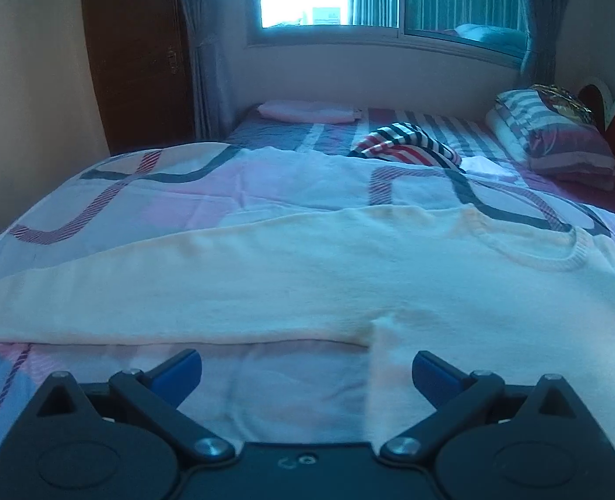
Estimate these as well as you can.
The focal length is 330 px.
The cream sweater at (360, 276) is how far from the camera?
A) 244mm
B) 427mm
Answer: A) 244mm
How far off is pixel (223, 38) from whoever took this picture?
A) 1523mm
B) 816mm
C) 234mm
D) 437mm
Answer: A) 1523mm
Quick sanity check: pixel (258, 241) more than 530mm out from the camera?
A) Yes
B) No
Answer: B) No
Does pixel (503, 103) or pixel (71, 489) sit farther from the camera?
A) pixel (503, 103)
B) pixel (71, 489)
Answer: A) pixel (503, 103)
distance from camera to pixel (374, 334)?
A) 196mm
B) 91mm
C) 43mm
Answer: A) 196mm
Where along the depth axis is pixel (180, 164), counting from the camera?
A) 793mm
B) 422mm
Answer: B) 422mm
